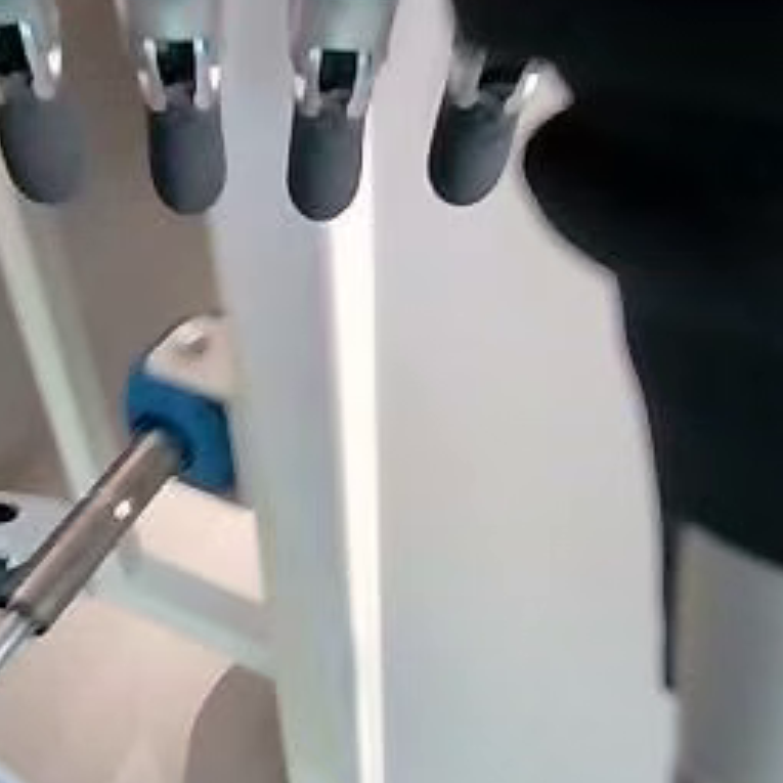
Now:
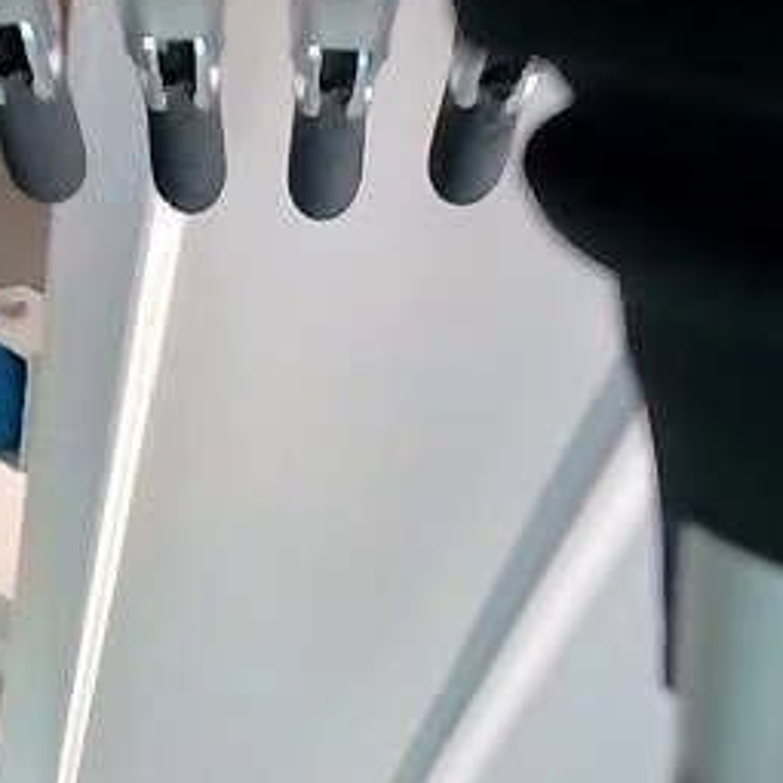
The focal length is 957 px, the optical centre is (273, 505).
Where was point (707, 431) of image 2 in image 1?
on the gripper
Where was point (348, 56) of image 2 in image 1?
on the gripper
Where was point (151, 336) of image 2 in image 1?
[372, 369]
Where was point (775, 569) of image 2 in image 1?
on the gripper
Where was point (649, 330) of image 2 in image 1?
on the gripper
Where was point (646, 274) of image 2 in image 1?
on the gripper
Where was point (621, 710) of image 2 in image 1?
out of view
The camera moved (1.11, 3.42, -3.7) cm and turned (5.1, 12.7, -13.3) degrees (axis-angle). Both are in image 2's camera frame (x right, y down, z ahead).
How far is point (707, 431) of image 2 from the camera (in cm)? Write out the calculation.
In image 1: it moves with the camera, so can't triangulate
Depth by eye: about 6.4 cm
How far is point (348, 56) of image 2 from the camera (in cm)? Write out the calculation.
In image 1: it moves with the camera, so can't triangulate
Depth by eye: about 15.2 cm
